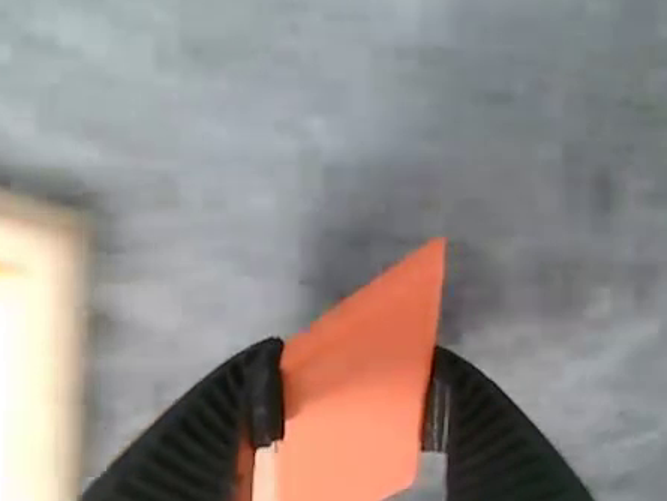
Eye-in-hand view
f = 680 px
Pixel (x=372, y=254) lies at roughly 129 millimetres from the camera.
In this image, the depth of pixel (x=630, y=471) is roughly 151 millimetres.
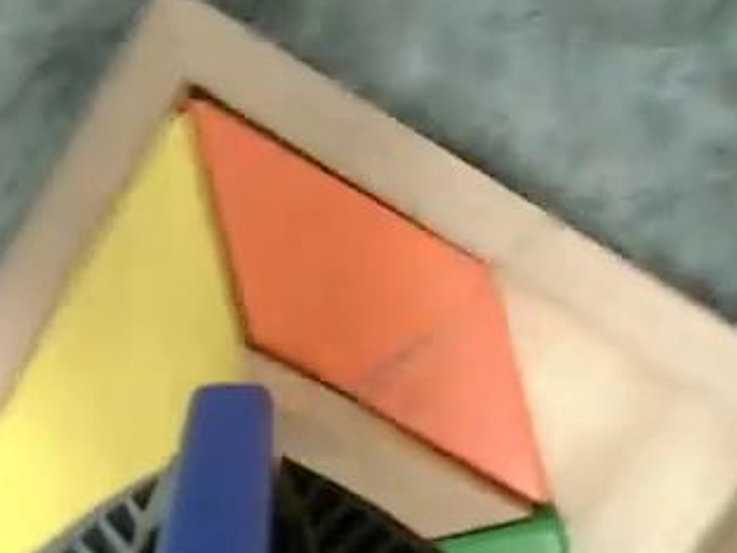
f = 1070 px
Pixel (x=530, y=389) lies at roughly 130 millimetres from the camera.
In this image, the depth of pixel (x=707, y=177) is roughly 125 millimetres.
